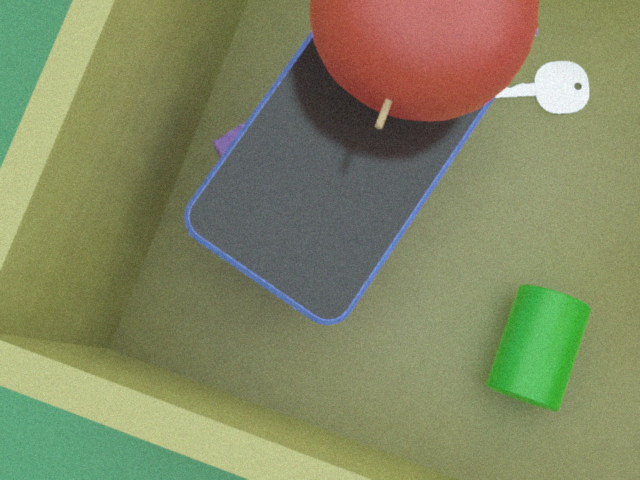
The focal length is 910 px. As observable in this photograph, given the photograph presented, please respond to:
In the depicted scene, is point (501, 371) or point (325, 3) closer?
point (325, 3)

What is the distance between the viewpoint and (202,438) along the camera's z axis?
246mm

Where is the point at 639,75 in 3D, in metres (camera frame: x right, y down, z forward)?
(0.153, -0.079, 0.437)

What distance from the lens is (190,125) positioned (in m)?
0.415

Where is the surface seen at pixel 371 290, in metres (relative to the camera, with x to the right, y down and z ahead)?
(0.024, 0.023, 0.420)

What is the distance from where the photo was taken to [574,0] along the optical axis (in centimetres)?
44.2

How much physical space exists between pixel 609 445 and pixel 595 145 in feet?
0.457

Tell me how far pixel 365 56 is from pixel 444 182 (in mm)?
146

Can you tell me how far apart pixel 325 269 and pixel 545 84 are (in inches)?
6.37

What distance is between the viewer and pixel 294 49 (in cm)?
43.7

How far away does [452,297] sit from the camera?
0.420 m

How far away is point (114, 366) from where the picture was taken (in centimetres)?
31.3

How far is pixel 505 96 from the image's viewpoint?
43.2 centimetres

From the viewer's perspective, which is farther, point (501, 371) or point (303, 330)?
point (303, 330)

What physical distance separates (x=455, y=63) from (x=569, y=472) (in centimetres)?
21.3

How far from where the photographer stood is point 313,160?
347 millimetres
